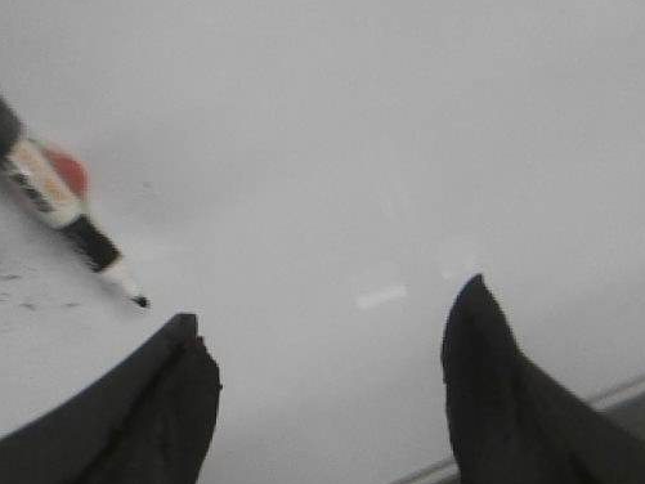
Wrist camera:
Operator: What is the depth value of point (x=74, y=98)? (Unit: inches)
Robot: roughly 10.8 inches
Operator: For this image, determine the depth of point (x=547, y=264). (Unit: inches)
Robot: roughly 15.3 inches
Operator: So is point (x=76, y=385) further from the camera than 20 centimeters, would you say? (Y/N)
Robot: Y
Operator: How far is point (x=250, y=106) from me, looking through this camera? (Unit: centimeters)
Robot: roughly 29.6 centimeters
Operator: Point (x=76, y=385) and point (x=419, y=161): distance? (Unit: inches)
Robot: roughly 8.4 inches
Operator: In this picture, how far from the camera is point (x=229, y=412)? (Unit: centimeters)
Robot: roughly 37.0 centimeters
